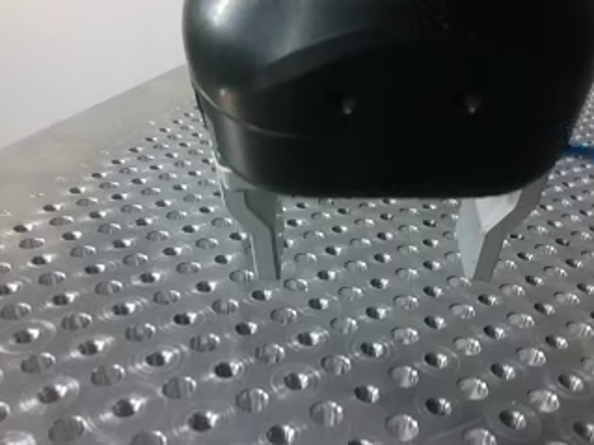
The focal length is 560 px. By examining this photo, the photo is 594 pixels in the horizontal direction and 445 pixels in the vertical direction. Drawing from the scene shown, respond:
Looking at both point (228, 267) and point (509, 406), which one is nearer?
point (509, 406)

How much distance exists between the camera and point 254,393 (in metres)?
0.154

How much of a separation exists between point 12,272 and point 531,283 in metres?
0.192

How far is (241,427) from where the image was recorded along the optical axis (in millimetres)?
143

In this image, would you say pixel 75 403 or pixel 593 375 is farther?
pixel 593 375

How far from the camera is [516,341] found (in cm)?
18.2

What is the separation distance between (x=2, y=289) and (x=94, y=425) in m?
0.076

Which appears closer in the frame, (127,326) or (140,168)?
(127,326)

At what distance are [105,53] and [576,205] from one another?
1153 millimetres

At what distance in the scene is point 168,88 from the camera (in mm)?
444

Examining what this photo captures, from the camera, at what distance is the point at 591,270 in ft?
0.751

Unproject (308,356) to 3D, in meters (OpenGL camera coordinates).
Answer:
(0.003, -0.040, -0.169)

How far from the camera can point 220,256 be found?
0.724ft

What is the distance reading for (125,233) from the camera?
0.231 meters

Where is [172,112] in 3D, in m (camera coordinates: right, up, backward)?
(-0.083, 0.073, -0.388)

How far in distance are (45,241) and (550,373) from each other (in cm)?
18.4

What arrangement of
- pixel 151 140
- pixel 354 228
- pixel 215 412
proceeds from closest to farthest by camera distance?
pixel 215 412
pixel 354 228
pixel 151 140

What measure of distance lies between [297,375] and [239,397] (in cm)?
1.9

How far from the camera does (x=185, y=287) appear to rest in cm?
19.9

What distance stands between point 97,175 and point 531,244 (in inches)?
8.18

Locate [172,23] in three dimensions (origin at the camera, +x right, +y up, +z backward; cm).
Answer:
(-25.2, 40.5, -118.9)

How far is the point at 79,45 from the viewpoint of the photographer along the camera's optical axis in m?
1.246

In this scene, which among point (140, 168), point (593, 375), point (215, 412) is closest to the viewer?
point (215, 412)
